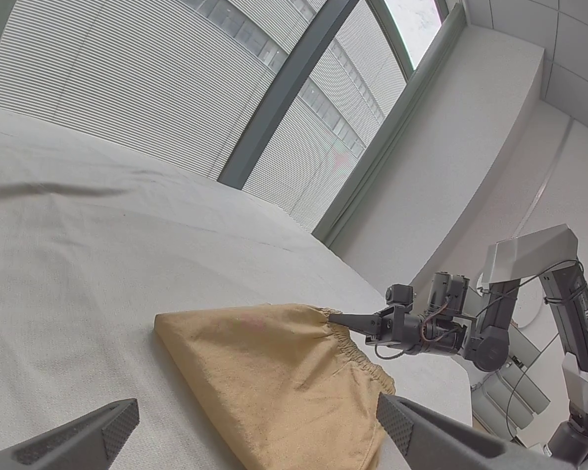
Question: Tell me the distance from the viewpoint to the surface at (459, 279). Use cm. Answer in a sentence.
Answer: Looking through the camera, the surface at (459, 279) is about 35.7 cm away.

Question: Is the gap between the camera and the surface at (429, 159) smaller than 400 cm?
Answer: Yep

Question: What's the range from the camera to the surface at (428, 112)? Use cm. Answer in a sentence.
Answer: The surface at (428, 112) appears at a camera distance of 197.6 cm.

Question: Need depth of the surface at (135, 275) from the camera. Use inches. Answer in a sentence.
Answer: The distance from the camera to the surface at (135, 275) is 11.4 in.

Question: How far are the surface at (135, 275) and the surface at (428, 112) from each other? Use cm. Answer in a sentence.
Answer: Measured in 3D, the distance from the surface at (135, 275) to the surface at (428, 112) is 240.2 cm.

